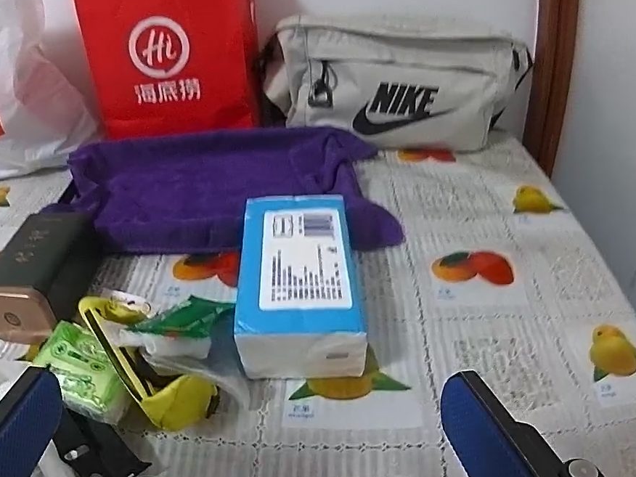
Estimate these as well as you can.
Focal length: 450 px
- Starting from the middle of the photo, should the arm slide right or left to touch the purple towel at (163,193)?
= left
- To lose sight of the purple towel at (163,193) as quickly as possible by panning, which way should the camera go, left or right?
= right
